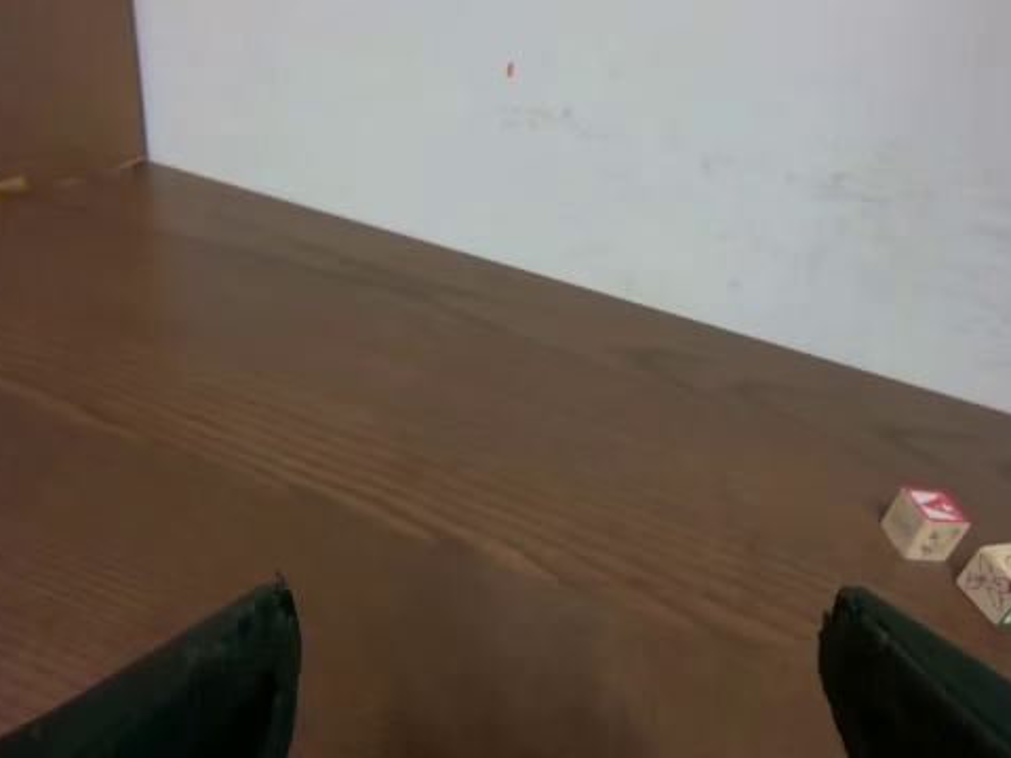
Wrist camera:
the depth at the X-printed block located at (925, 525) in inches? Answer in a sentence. I'd say 15.0 in.
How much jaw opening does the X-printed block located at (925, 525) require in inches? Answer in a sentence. My estimate is 1.6 in.
